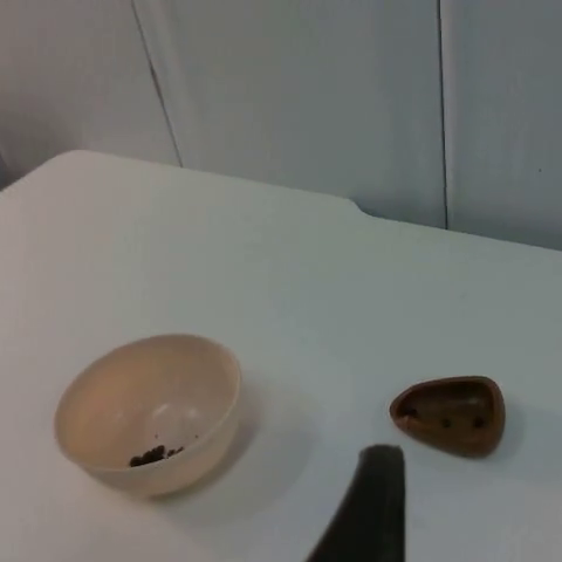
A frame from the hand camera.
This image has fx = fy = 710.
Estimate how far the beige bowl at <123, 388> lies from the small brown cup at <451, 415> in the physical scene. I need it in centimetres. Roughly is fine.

Just about 28 centimetres.

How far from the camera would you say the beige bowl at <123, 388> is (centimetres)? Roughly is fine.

Approximately 62 centimetres.

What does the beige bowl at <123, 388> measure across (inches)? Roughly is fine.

Approximately 6 inches.

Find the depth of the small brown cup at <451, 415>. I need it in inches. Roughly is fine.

Somewhere near 23 inches.

